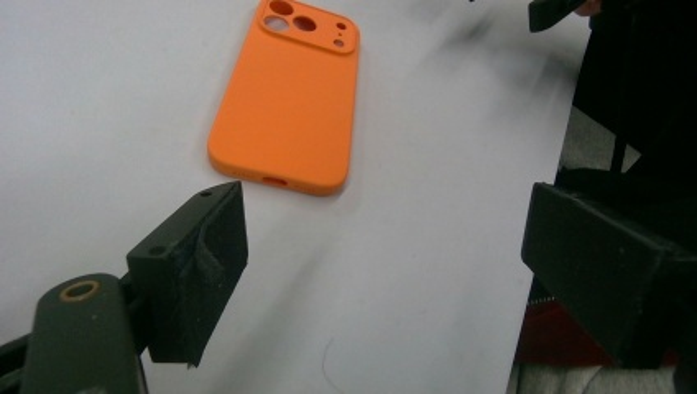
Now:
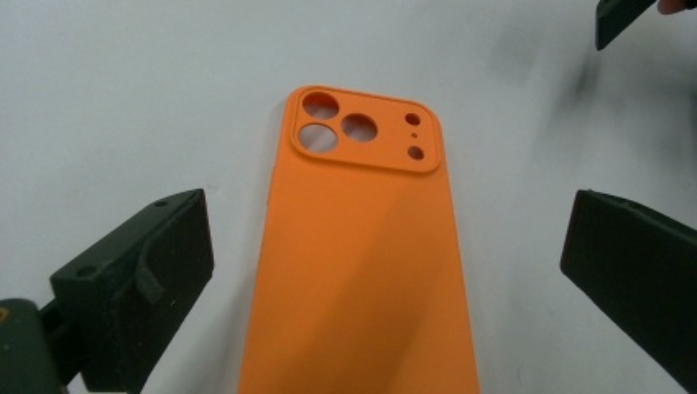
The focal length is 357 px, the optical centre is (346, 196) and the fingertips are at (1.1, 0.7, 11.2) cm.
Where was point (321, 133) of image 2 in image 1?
[279, 22]
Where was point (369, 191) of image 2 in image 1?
[304, 55]
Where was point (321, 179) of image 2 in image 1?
[275, 44]
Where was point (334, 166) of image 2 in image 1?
[285, 40]
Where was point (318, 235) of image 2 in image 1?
[269, 70]
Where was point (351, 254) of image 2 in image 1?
[288, 82]
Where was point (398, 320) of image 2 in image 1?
[310, 115]
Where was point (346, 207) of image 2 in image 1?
[288, 60]
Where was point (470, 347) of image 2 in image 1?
[349, 134]
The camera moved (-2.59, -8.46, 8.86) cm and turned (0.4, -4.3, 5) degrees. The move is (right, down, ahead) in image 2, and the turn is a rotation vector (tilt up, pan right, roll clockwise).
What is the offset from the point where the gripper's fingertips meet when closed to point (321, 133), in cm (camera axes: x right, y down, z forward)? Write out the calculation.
Match in image 1: (279, 22)
Lens distortion: small
With the camera's turn undone = (279, 22) rotated by (-0.4, 4.3, -5) degrees = (292, 32)
Shift in y = 32 - 133 = -101 px
Pixels from centre = 32 - 196 = -164 px
Depth = (focal length * move down - pixels from centre * move ahead) / shift = (357 * (-8.46) - (-164) * 8.86) / (-101) = (-3020.22 - (-1453.04)) / (-101) = -1567.18 / (-101) = 15.5 cm
Right of the camera = (x - centre x) * depth / focal length = (321 - 346) * 15.5 / 357 = -1.1 cm
Down from the camera = (y - centre y) * depth / focal length = (133 - 196) * 15.5 / 357 = -2.7 cm
From the fingertips = (right, down, depth) - fingertips = (-1.1, -2.7, 15.5) - (1.1, 0.7, 11.2) = (-2.2, -3.4, 4.3) cm
Between the fingers? no
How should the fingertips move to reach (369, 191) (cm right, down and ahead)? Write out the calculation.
Match in image 1: (304, 55)
Lens distortion: small
With the camera's turn undone = (304, 55) rotated by (-0.4, 4.3, -5) degrees = (319, 62)
Shift in y = 62 - 191 = -129 px
Pixels from centre = 62 - 196 = -134 px
Depth = (focal length * move down - pixels from centre * move ahead) / shift = (357 * (-8.46) - (-134) * 8.86) / (-129) = (-3020.22 - (-1187.24)) / (-129) = -1832.98 / (-129) = 14.2 cm
Right of the camera = (x - centre x) * depth / focal length = (369 - 346) * 14.2 / 357 = 0.9 cm
Down from the camera = (y - centre y) * depth / focal length = (191 - 196) * 14.2 / 357 = -0.2 cm
From the fingertips = (right, down, depth) - fingertips = (0.9, -0.2, 14.2) - (1.1, 0.7, 11.2) = (-0.2, -0.9, 3.0) cm
Between the fingers? no
